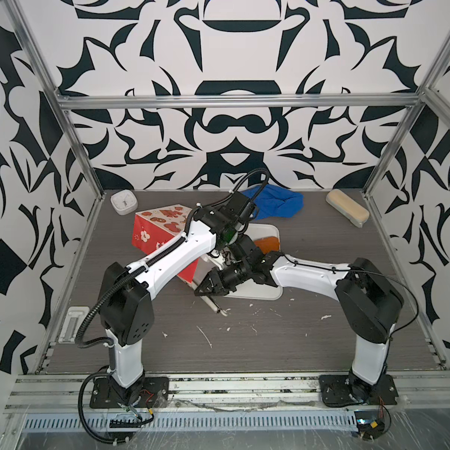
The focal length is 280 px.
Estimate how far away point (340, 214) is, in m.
1.149
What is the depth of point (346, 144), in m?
1.107
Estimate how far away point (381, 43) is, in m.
0.834
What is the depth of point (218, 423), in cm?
71.1
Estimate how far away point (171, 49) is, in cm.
84.2
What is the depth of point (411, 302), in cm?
93.3
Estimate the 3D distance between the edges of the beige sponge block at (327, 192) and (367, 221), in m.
0.188
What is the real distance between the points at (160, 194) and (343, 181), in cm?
79.0
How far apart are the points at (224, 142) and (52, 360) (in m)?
0.902
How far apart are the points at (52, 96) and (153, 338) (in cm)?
83.3
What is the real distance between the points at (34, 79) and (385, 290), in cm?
109.7
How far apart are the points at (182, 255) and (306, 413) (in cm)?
55.0
